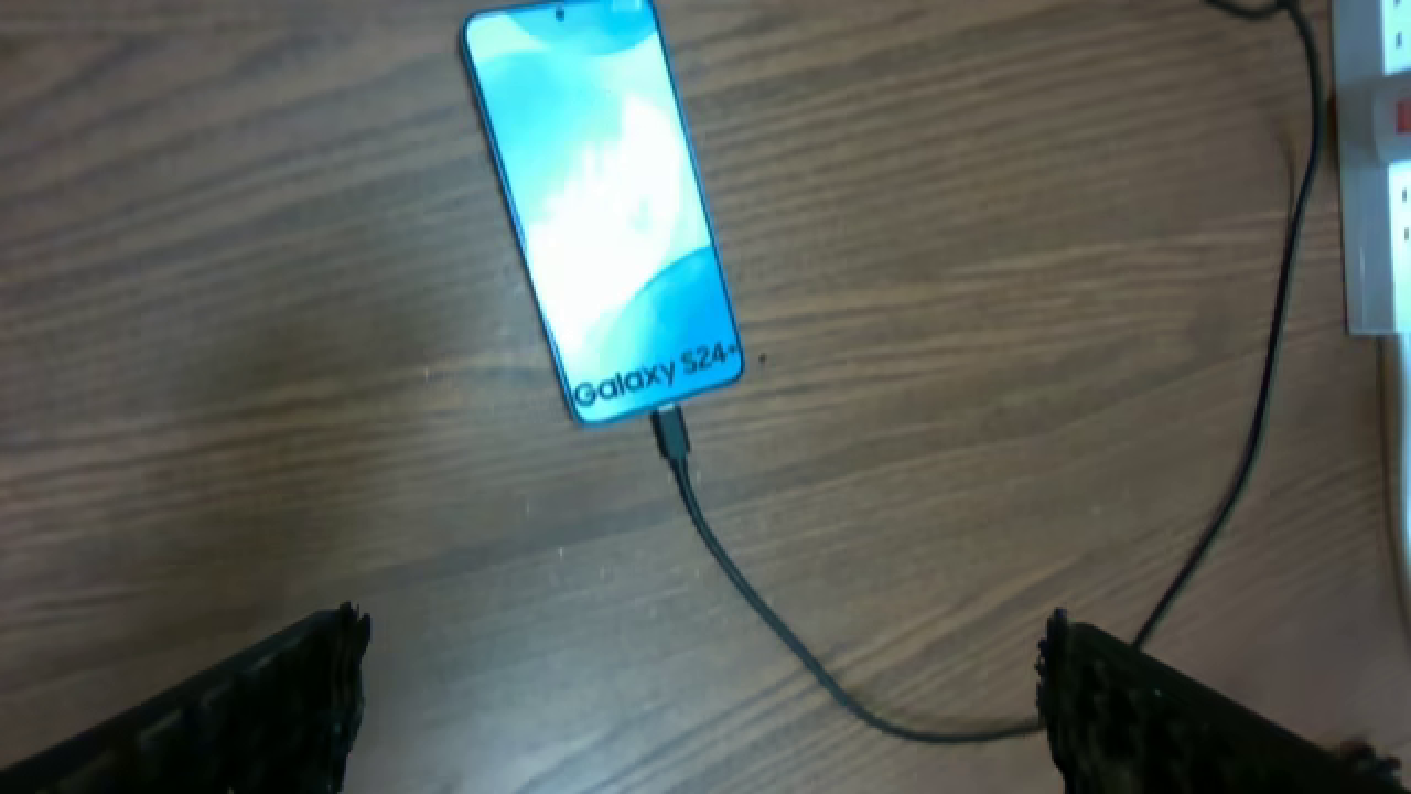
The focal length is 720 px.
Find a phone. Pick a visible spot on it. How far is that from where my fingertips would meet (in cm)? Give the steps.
Where the fingertips would meet: at (700, 652), depth ≈ 9.5 cm
Phone: at (565, 58), depth ≈ 26.6 cm
Forward = object depth − fingertip depth = 26.6 − 9.5 = 17.1 cm
Right of the fingertips ≈ -5.2 cm
Down from the fingertips ≈ -16.1 cm
Total distance = √(forward² + right² + down²) = √(17.1² + (-5.2)² + (-16.1)²) = 24.1 cm
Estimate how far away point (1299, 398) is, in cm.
43.6
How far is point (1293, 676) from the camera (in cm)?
45.7
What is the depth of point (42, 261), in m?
0.227
